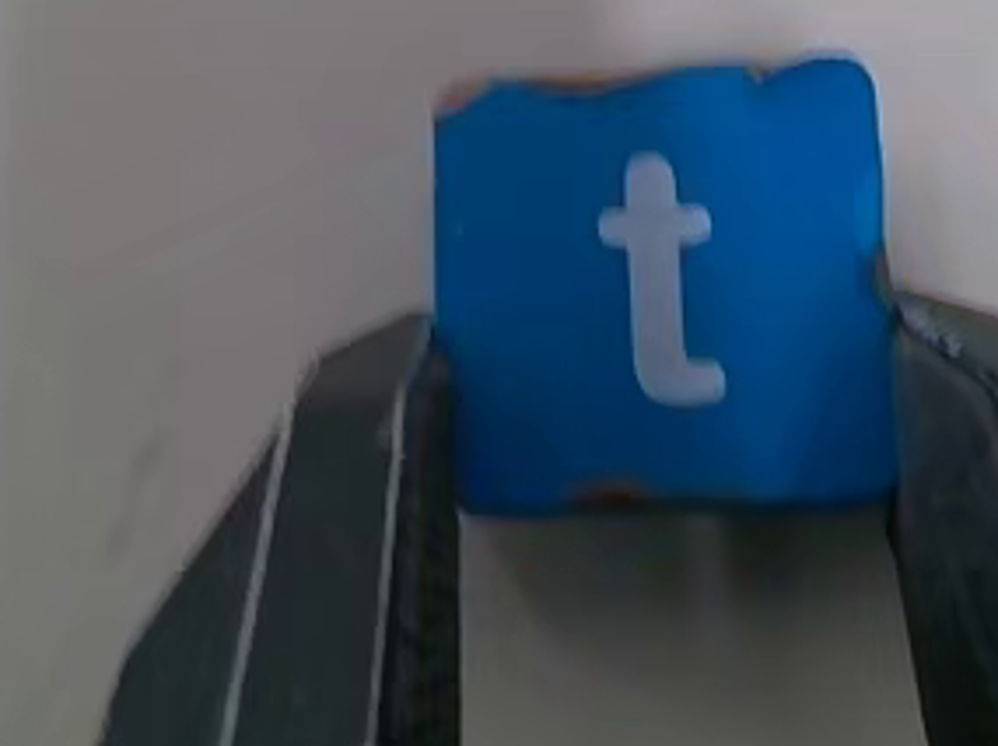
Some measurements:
What's the minimum gripper opening that fits around the blue block @ x=663, y=316, in cm? -> about 3.1 cm
